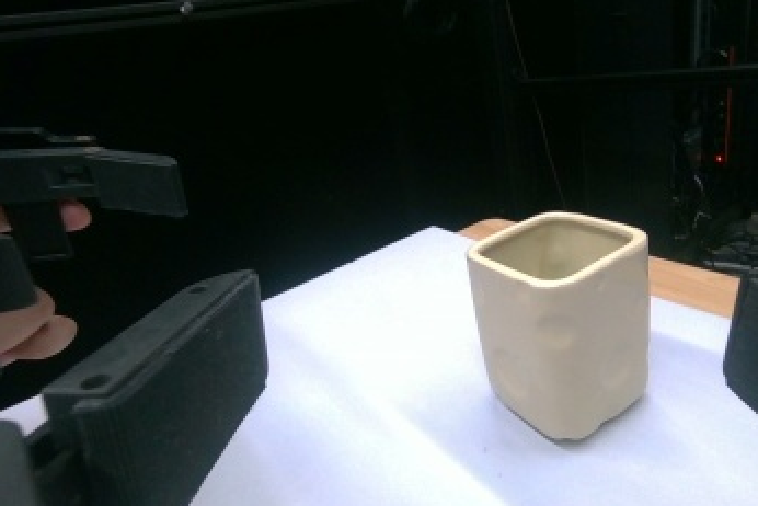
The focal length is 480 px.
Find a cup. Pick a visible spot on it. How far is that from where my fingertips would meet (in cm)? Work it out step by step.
Where the fingertips would meet: at (480, 281), depth: about 11.2 cm
Cup: at (561, 320), depth: about 23.3 cm
Forward = object depth - fingertip depth = 23.3 - 11.2 = 12.1 cm
Right of the fingertips: about 4.9 cm
Down from the fingertips: about 2.6 cm
Distance = sqrt(forward^2 + right^2 + down^2) = sqrt(12.1^2 + 4.9^2 + 2.6^2) = 13.3 cm
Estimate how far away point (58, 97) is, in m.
0.908
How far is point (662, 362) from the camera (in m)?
0.324
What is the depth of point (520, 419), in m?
0.298
